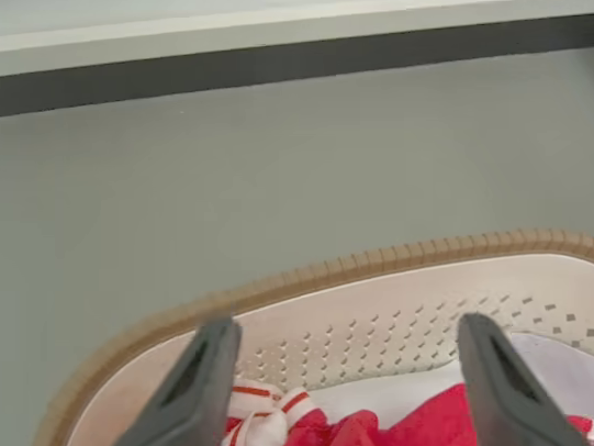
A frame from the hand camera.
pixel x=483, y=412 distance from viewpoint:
8.5 centimetres
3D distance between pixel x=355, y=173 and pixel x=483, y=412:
38.3 centimetres
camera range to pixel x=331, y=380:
30.8 centimetres
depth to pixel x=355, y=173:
46.0 centimetres
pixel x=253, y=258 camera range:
40.9 centimetres
